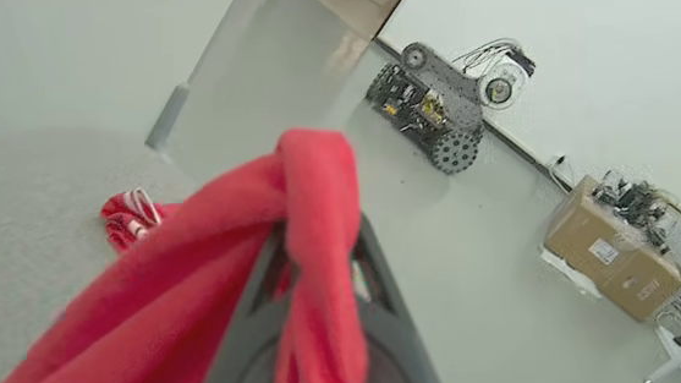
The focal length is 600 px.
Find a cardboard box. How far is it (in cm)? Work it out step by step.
Pixel: (591, 239)
Opposite edges: (562, 206), (661, 305)
Size in pixels = √((661 − 562)² + (305 − 206)²) = 140 px
True size ≈ 65.4 cm
Distance from the camera = focal length × true size / size in pixels = 600 × 65.4 / 140 = 280.3 cm
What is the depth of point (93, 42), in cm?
94.1
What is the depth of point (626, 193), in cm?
313.3
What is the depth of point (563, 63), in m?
3.52
